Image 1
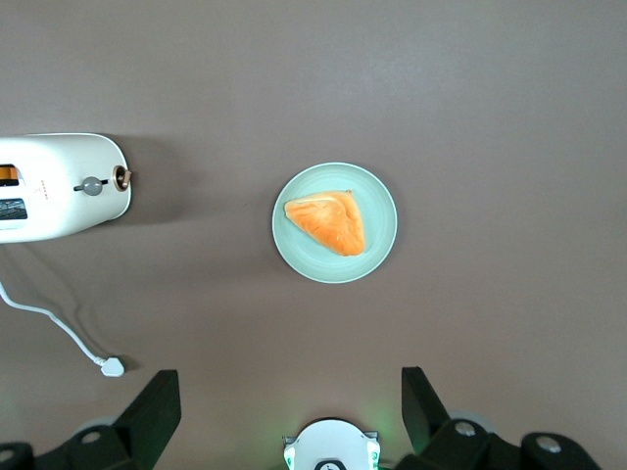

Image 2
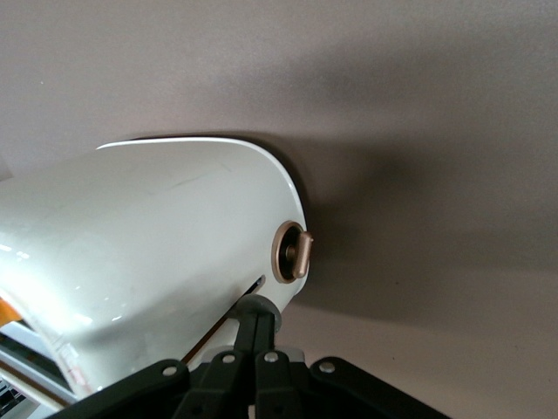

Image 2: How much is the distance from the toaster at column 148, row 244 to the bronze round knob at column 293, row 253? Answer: About 3.7 in
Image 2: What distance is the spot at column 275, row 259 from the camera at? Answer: About 7.7 in
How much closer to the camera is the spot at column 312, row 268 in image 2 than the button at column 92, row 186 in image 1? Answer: 8.2 in
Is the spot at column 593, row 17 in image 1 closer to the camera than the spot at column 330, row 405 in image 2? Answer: No
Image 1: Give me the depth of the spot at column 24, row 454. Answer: About 3.6 in
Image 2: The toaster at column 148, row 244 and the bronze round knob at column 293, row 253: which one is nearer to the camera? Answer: The toaster
